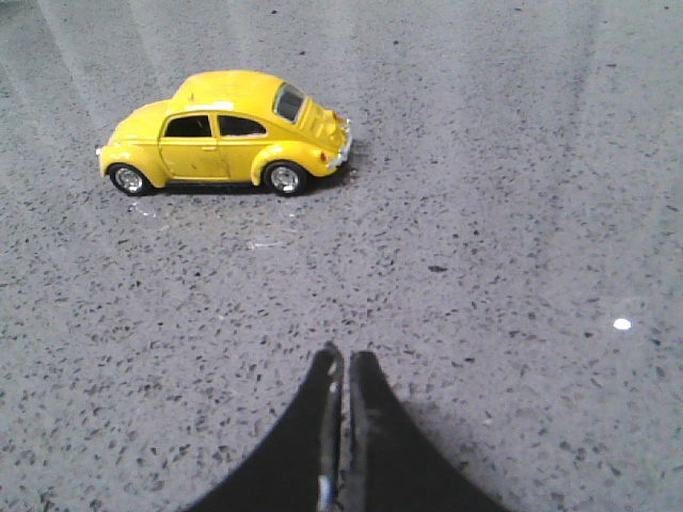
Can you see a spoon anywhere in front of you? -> No, there is no spoon in view.
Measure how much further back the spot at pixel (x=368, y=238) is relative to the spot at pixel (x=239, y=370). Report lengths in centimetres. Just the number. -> 3.9
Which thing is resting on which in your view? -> The yellow toy car is on the grey speckled surface.
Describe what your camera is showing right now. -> A yellow toy car with black wheels sits on a glossy grey speckled surface, with the dark tips of my gripper blurred at the bottom of the view.
